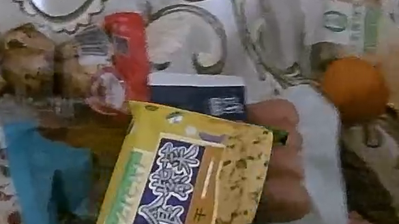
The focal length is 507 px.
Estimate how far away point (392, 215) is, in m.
0.207
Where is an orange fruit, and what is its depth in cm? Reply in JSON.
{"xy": [357, 87], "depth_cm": 23.8}
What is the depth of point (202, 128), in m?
0.166
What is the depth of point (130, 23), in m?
0.246
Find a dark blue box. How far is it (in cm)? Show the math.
Location: (198, 95)
Edge pixels: (149, 90), (246, 100)
Span in pixels = √((246 − 149)² + (100 − 90)²) = 98 px
Physical span ≈ 4.5 cm
Distance from the camera = focal length × physical span / span in pixels = 507 × 4.5 / 98 = 23.3 cm
